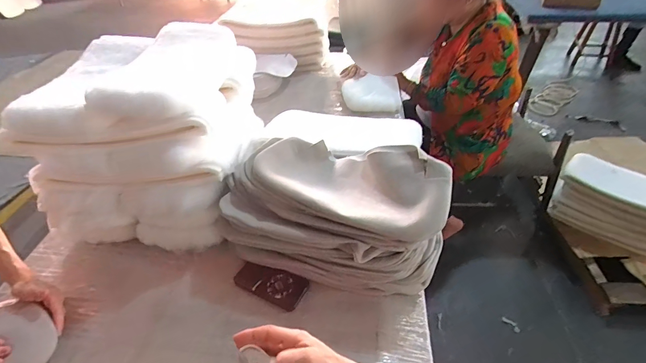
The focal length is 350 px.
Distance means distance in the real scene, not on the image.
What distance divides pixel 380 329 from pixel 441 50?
112.0 centimetres

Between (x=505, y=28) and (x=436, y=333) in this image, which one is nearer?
(x=505, y=28)

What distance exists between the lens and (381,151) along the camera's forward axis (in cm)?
81.8

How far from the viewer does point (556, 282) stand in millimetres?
1456

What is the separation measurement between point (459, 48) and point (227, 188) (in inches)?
38.90

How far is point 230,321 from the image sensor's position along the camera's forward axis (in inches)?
28.44

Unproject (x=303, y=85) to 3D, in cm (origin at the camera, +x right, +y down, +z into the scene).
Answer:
(-7.8, -38.3, 139.7)

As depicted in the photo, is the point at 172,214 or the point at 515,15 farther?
the point at 515,15

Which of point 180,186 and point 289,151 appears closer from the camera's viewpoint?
point 180,186

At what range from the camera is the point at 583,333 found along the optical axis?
1.429 metres

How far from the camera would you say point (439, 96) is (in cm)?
134.8

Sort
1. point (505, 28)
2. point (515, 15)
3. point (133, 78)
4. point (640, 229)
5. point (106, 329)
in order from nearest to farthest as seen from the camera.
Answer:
point (106, 329) → point (133, 78) → point (505, 28) → point (640, 229) → point (515, 15)

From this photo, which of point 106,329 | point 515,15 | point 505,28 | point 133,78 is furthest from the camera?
point 515,15

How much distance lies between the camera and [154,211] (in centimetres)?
81.5

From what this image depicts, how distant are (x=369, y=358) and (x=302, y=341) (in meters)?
0.262

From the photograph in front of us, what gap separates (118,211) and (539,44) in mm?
2307

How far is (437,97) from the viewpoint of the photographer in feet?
4.445

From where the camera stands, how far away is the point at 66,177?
79.0 centimetres

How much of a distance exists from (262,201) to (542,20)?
2089 mm

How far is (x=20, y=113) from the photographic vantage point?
0.698m

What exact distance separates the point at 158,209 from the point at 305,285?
38.0 cm

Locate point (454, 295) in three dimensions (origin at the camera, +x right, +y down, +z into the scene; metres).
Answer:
(0.566, 0.492, 1.507)

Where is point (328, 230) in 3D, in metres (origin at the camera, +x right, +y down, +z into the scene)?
(0.012, 0.101, 0.724)
